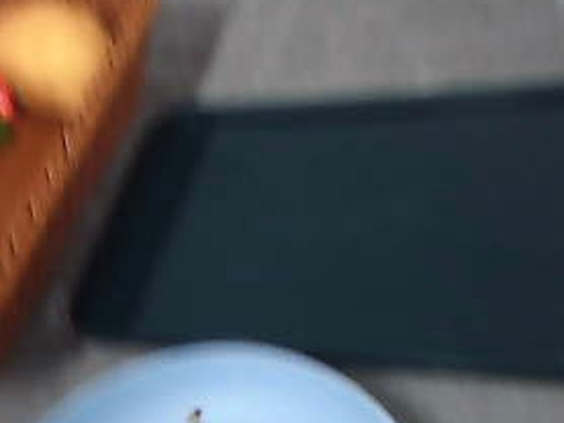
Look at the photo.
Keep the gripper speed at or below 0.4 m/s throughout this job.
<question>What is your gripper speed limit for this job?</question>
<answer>0.4 m/s</answer>
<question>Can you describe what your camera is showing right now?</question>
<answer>A blurry view shows a dark rectangular tray on a grey surface, with part of a rounded light blue item at the bottom and an orange-brown container at the left holding a yellowish object and something red and green.</answer>
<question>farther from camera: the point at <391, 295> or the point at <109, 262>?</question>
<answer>The point at <109, 262>.</answer>
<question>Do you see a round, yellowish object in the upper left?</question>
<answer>Yes, there is one.</answer>
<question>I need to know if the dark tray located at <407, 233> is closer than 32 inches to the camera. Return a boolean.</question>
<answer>True</answer>
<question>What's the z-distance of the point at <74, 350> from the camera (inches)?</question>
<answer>17.5 inches.</answer>
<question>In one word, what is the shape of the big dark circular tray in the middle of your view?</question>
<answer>Rectangular</answer>
